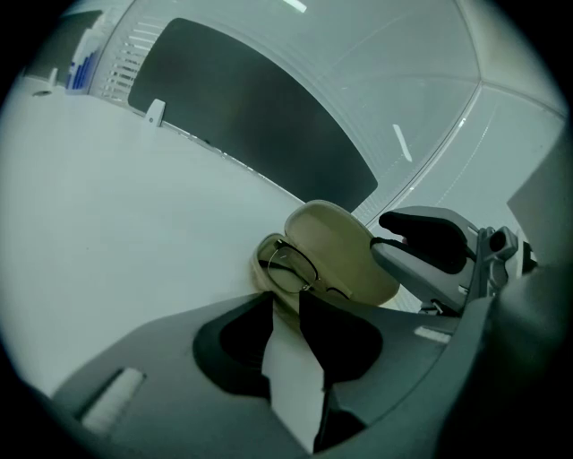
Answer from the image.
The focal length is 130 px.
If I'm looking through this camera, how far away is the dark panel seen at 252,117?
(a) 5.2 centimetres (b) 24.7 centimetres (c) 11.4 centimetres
(b)
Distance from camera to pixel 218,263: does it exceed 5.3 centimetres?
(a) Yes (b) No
(a)
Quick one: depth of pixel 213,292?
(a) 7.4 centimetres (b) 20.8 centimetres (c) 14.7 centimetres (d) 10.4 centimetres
(d)
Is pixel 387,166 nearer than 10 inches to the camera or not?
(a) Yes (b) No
(b)
